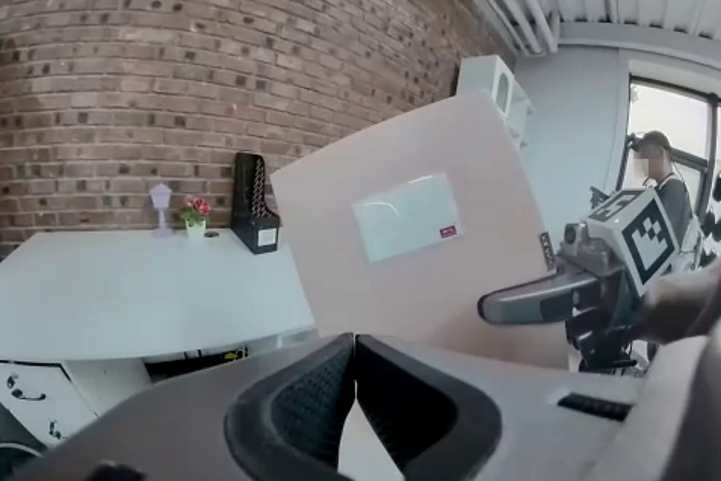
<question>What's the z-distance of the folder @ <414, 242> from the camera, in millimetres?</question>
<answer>193 millimetres</answer>
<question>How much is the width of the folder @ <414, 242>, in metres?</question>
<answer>0.056 metres</answer>
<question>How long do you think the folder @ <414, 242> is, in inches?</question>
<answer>3.4 inches</answer>
